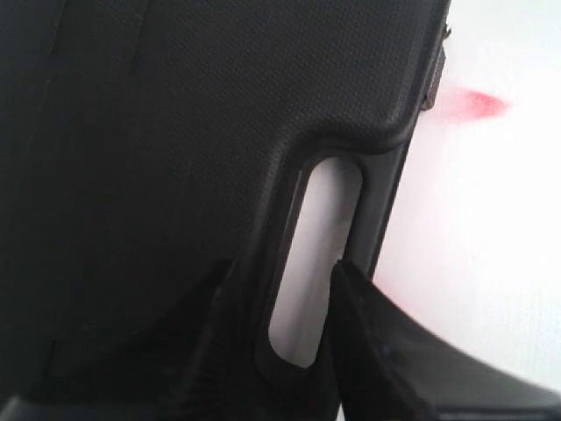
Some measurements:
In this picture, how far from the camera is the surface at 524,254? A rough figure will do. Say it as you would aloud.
nineteen centimetres
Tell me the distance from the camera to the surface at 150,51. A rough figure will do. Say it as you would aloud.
eighteen centimetres
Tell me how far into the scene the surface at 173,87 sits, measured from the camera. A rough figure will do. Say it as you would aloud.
seventeen centimetres
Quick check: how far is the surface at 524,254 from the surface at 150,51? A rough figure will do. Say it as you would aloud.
eighteen centimetres
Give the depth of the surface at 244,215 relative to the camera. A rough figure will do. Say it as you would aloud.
sixteen centimetres
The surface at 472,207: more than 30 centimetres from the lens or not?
no
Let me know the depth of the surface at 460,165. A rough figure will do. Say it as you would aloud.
twenty centimetres
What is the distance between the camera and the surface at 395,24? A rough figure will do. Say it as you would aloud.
sixteen centimetres
